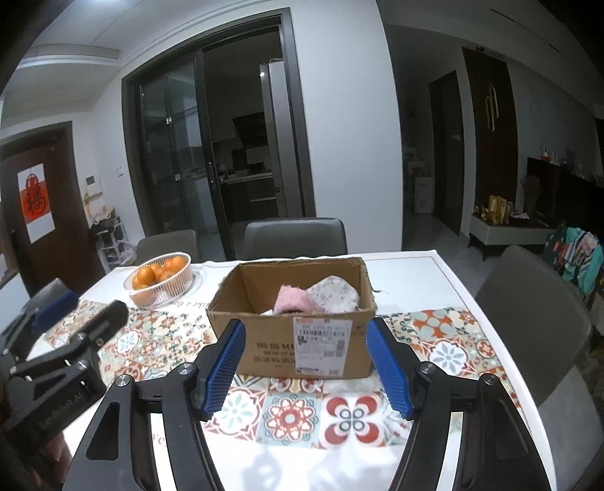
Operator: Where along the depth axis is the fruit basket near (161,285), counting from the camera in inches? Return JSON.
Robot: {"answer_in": 22.0}
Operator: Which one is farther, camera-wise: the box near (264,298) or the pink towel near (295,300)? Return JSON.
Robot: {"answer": "box"}
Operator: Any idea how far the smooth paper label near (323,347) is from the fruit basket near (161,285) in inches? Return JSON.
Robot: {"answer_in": 19.7}
